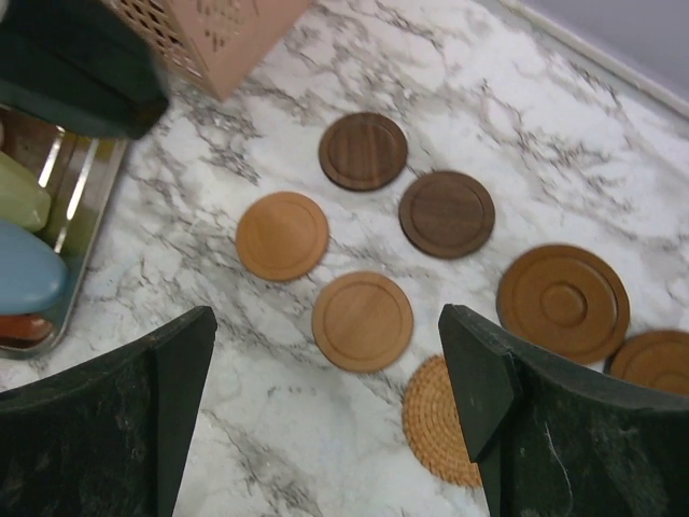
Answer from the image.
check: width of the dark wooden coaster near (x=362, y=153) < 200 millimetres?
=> Yes.
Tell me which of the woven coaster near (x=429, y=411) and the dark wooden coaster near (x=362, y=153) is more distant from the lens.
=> The dark wooden coaster.
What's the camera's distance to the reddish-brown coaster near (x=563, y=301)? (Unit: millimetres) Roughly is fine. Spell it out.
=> Three hundred sixty-nine millimetres.
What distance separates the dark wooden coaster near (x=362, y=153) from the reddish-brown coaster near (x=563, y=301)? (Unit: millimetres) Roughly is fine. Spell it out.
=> Two hundred thirty-two millimetres.
